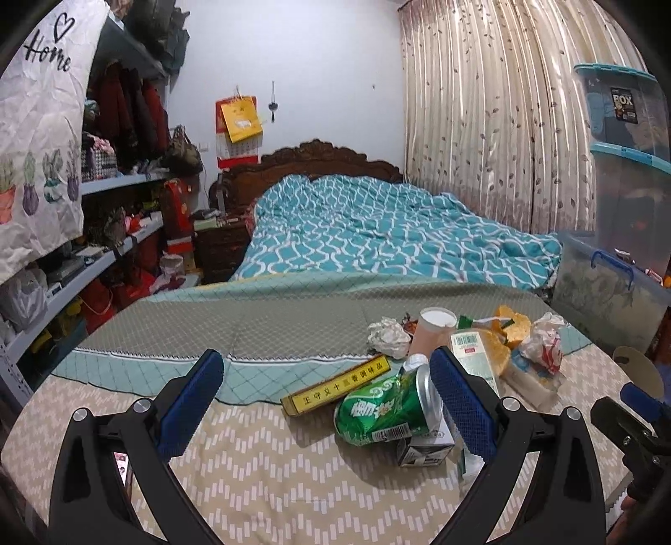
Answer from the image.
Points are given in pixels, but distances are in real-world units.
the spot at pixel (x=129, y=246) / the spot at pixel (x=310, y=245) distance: 1037 mm.
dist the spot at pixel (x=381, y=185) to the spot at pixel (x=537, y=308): 1847 mm.
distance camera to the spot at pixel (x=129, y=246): 1101 mm.
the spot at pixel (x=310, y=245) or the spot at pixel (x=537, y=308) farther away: The spot at pixel (x=310, y=245).
